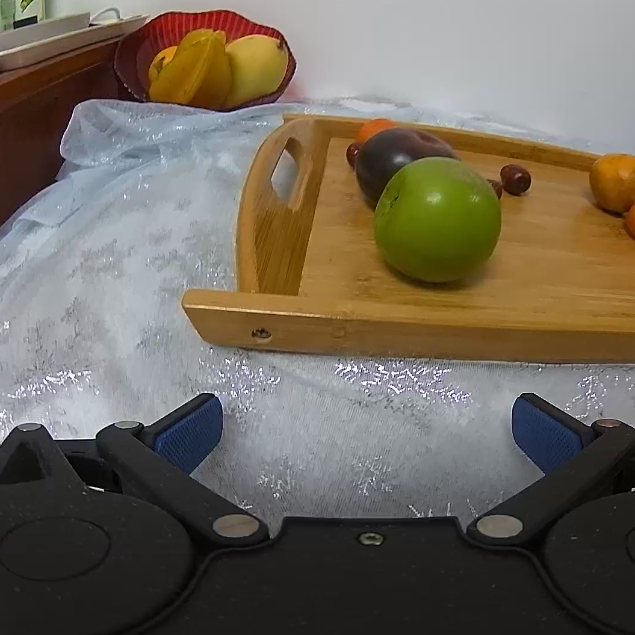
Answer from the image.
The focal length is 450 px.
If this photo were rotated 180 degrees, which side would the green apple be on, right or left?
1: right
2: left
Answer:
2
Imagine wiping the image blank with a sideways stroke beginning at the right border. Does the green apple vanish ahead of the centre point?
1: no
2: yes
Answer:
2
